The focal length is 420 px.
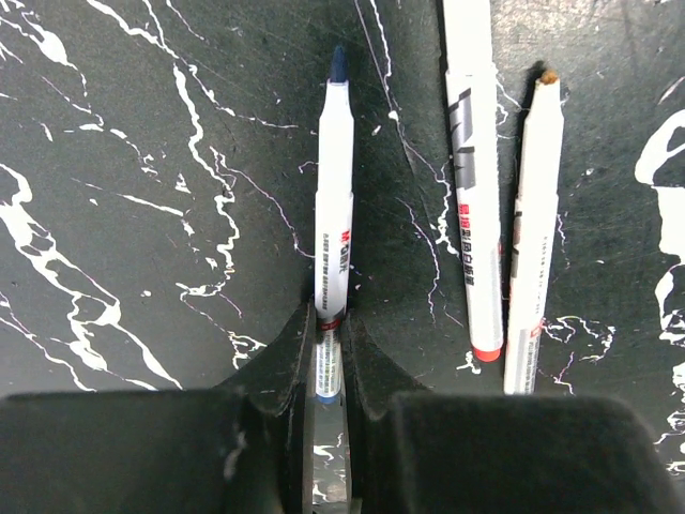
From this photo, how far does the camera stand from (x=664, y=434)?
18.9cm

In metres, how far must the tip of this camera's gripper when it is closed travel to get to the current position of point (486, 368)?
0.068

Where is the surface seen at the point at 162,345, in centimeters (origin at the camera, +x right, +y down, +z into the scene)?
(-7.0, 3.5, 17.0)

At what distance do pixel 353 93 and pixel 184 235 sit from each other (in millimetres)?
68

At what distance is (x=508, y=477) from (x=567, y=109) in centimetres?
9.2

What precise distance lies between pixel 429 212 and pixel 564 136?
0.123 ft

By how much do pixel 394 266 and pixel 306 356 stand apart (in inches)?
1.85

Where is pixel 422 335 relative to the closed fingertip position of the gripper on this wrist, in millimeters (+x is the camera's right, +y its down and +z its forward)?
(34, 9, 4)

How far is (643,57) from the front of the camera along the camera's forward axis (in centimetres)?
8.7

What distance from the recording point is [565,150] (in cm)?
10.2

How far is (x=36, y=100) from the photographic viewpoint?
10.3 centimetres

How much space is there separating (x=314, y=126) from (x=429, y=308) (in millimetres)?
74

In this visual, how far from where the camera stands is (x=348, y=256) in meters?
0.122

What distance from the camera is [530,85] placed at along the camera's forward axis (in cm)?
9.3

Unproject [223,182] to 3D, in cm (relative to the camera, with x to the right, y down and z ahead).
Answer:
(-3.1, -2.1, 11.6)

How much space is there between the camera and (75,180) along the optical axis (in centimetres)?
11.9

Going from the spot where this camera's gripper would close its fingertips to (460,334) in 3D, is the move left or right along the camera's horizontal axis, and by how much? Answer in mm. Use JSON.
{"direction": "right", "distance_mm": 47}

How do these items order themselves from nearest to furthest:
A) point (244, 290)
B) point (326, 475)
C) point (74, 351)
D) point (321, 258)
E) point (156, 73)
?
point (156, 73) < point (321, 258) < point (244, 290) < point (74, 351) < point (326, 475)

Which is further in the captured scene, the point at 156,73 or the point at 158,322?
the point at 158,322

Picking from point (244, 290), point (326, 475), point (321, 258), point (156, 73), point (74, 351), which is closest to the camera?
point (156, 73)

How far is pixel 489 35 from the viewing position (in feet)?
0.267

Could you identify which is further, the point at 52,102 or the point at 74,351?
the point at 74,351

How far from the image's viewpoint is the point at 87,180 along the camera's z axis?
0.389 feet

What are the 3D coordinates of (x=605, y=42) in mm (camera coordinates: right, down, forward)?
(56, -45, 86)

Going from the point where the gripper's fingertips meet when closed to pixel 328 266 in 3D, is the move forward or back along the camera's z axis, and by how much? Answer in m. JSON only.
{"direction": "back", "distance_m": 0.028}

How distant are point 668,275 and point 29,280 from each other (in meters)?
0.213
